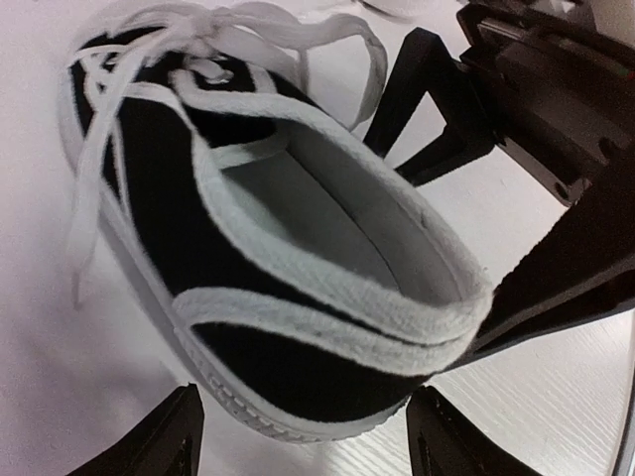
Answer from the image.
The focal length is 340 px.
how far away is the point at (208, 440) from the camera in this shot
(in centimeters) A rough figure will do. Say it as you would aloud.
Eleven centimetres
Camera distance of the point at (464, 161) (centimeters)? A rough figure will do. Say it as you would aloud.
Fifteen centimetres
Is the point at (67, 158) farther from the camera than the point at (465, 419)? Yes or no?
Yes
How far from the camera would you say the point at (318, 77) is (centimeters)? A rough figure will do. Say it as you would aloud.
Twenty-two centimetres
Depth of the point at (113, 270) from the viewer (centimeters)? A rough figure will do. Say it as you would aloud.
Twelve centimetres
Next, the distance between the point at (527, 401) and the point at (208, 440). (in centimeters) A rough figure will do. Say it as you would aloud.
Seventeen centimetres
How far away from the viewer does the point at (527, 401) sit (centimeters)? A rough figure will do. Say it as you would aloud.
Fifteen centimetres
So how far is the point at (464, 161) from the point at (465, 419) (centimeters)? A rough figure will do. Say it as you would aloud.
Twelve centimetres
